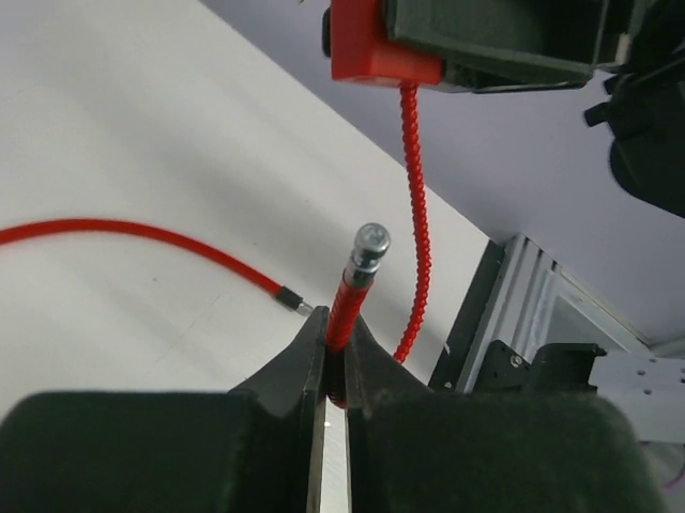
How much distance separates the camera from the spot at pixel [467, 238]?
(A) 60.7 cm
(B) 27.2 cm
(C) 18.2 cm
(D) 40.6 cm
(A)
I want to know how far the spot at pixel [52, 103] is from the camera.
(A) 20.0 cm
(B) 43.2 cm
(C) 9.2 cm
(B)
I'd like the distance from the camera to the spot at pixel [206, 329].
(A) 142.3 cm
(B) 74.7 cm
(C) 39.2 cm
(C)
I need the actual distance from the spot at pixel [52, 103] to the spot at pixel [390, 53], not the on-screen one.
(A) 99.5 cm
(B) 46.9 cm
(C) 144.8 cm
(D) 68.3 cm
(B)
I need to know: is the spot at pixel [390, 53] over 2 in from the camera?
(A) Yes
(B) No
(A)
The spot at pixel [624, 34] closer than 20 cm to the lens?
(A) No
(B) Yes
(B)
